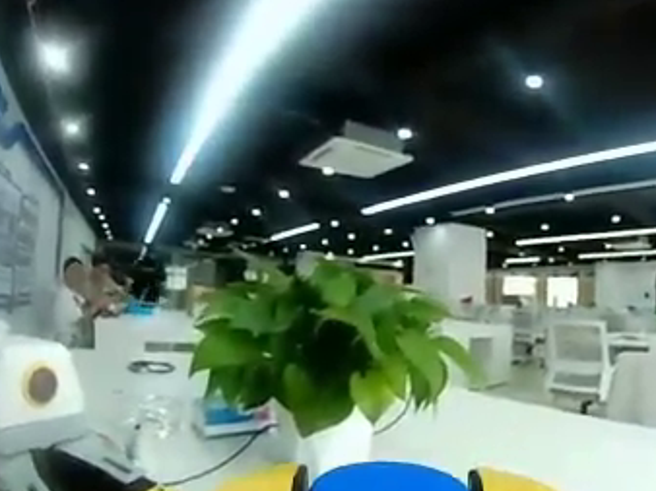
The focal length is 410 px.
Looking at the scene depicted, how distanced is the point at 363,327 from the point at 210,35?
2.886 metres

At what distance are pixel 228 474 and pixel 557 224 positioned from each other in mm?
5509

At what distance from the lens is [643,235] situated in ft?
14.194

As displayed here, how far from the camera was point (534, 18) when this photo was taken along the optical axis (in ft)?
6.939

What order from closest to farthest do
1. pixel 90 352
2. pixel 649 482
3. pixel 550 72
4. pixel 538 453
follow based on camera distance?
pixel 649 482
pixel 538 453
pixel 90 352
pixel 550 72

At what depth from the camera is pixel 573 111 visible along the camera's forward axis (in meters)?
2.894

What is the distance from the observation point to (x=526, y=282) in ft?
16.202

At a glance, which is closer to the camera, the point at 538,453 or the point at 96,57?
the point at 538,453

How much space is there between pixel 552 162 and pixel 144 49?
388.1 centimetres

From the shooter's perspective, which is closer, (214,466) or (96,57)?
(214,466)

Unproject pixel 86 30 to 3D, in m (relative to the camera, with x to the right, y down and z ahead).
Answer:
(-1.953, -1.681, 2.490)

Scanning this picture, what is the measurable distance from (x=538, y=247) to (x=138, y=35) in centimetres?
515.7

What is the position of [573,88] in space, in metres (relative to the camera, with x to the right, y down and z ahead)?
(1.854, -1.276, 2.626)

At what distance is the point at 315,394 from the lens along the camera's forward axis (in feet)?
1.521

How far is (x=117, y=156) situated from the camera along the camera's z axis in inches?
175.97

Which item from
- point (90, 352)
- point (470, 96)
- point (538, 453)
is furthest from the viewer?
point (470, 96)

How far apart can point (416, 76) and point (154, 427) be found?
300.7 centimetres

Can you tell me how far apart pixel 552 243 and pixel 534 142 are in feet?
6.536

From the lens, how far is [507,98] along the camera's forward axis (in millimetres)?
2968

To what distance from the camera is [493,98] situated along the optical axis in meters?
3.018

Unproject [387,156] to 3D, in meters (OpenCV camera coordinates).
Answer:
(0.570, -0.888, 3.980)

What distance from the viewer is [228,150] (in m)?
4.440

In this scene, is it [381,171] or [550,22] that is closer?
[550,22]
